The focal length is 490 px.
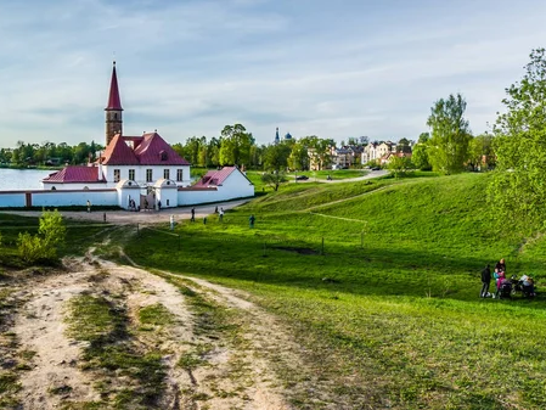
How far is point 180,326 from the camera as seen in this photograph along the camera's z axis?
497 inches

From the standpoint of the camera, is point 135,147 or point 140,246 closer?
point 140,246

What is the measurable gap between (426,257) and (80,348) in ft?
80.1

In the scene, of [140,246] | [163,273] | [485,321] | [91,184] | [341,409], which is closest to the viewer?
[341,409]

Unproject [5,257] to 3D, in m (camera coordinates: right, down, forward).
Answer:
(-12.02, 2.35, 21.50)

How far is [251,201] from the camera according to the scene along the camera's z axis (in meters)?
60.0

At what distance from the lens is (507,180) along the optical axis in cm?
2564

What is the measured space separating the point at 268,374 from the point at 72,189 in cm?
5536

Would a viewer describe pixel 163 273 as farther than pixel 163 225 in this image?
No

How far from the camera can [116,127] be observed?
245 feet

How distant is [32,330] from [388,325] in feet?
30.9

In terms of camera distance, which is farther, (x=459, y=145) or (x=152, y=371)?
(x=459, y=145)

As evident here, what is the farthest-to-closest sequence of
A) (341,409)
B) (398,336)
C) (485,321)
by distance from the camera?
(485,321)
(398,336)
(341,409)

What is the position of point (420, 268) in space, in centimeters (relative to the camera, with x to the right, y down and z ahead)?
(817, 353, 2814)

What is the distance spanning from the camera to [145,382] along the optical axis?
350 inches

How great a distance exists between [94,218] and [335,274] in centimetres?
2821

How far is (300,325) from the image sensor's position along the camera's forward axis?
44.7 ft

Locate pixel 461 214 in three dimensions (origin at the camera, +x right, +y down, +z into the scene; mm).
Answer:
(15037, 781, 40596)

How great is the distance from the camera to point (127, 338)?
11.4m

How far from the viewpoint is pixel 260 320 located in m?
13.8

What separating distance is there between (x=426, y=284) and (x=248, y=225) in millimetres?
20027

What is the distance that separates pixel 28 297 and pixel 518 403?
1319 centimetres

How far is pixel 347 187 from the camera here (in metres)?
54.1
